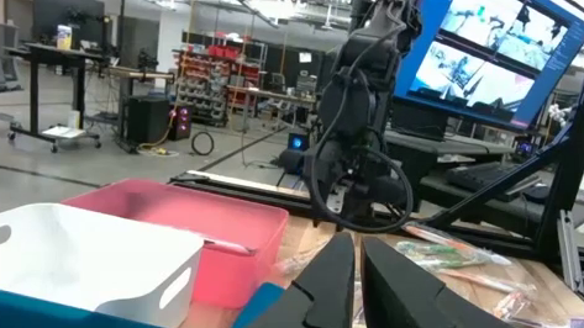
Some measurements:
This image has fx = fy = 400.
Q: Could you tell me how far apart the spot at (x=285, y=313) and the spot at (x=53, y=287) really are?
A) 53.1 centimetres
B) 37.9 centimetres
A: B
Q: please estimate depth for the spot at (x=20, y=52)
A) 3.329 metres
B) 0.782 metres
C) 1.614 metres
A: A
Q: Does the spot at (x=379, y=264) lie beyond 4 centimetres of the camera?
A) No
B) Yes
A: B
